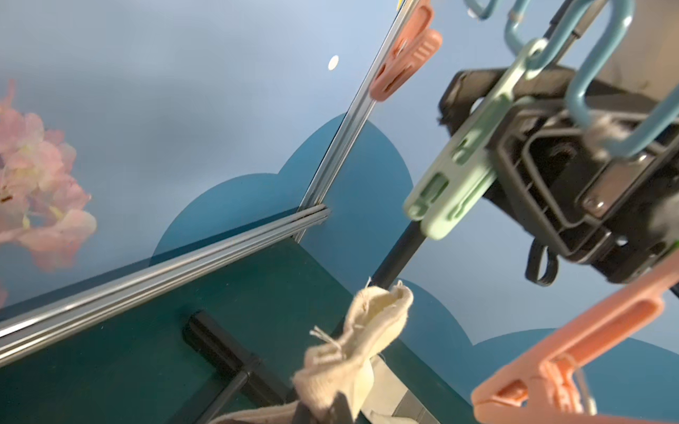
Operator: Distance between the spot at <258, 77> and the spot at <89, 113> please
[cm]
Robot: 22.0
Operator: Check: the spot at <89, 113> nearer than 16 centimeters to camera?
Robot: no
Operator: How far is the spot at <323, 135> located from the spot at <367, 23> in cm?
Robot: 22.6
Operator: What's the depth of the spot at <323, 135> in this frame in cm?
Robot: 75.3
